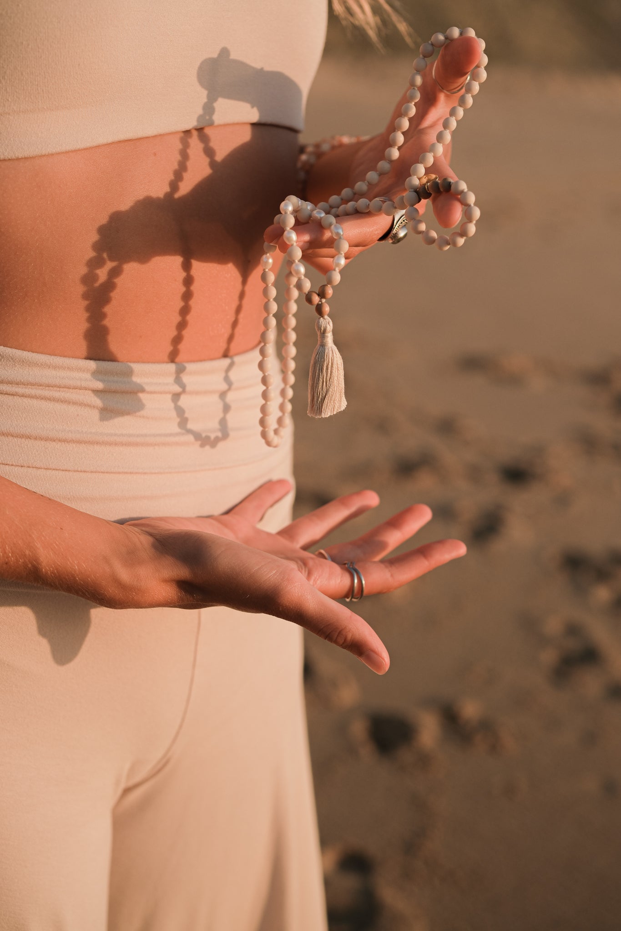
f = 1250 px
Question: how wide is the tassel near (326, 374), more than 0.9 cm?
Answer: Yes.

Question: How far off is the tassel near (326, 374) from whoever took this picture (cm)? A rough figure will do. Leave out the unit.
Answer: 70

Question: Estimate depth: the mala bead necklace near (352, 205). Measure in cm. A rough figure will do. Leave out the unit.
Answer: 67

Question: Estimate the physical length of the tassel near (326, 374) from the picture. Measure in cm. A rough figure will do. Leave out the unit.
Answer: 6

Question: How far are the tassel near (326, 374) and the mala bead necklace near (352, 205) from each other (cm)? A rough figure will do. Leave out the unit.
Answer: 9

